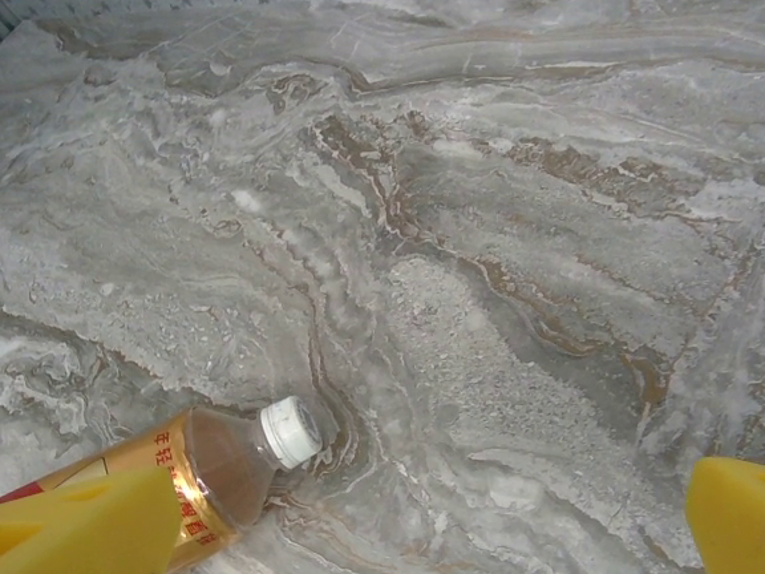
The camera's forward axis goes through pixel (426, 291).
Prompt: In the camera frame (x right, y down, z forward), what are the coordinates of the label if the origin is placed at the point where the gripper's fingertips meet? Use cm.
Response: (-11.3, 3.0, 12.4)

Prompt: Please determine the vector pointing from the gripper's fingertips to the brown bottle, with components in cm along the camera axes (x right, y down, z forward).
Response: (-9.0, 3.7, 13.1)

